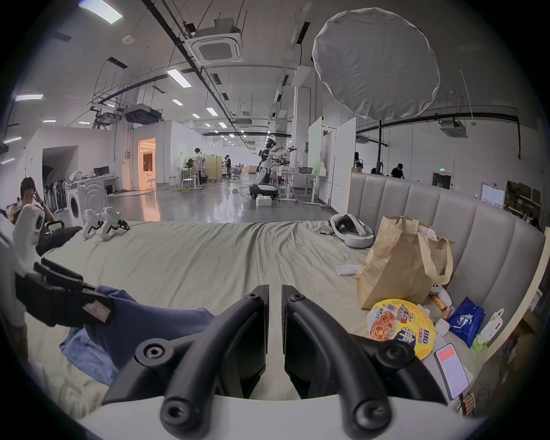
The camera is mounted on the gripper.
Input: Going by depth from the camera, is the surface at (148,139) the nearer one relative to the brown paper bag at (395,267)?
A) Yes B) No
Output: B
Input: What's the depth to the yellow noodle bowl at (401,323)?
A) 0.10 m B) 0.15 m C) 0.06 m D) 0.24 m
Output: D
Input: Work out whether the surface at (355,297) or the surface at (292,104) is the more distant one.
A) the surface at (355,297) B) the surface at (292,104)
Output: B
Input: How far off is the surface at (271,343) from whoever took this picture?
A) 0.92 m B) 0.28 m C) 0.51 m
Output: B
Input: In terms of depth, which comes first from the camera: the surface at (192,210) or the surface at (273,101)?
A) the surface at (192,210) B) the surface at (273,101)
Output: A
Input: How far away from the viewer does the surface at (162,111) sit?
A) 4.83 m B) 8.18 m C) 13.85 m
Output: A
Input: For the log: distance between the yellow noodle bowl at (401,323) and the brown paper bag at (395,267)?
A) 0.14 m B) 0.07 m
Output: A
